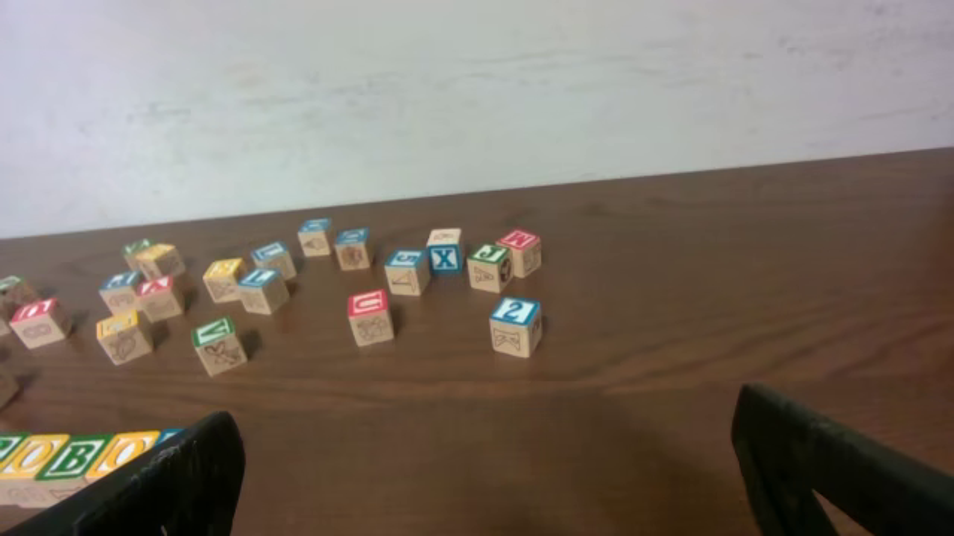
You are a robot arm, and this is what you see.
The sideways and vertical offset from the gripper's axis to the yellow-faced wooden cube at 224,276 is 23.4cm left and 12.5cm down.
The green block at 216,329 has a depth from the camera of 37.5cm.
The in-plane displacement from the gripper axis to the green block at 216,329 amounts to 20.1cm left and 13.0cm down.
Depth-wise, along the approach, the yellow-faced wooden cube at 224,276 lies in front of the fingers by 33.2cm.
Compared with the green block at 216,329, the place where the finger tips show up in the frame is lower.
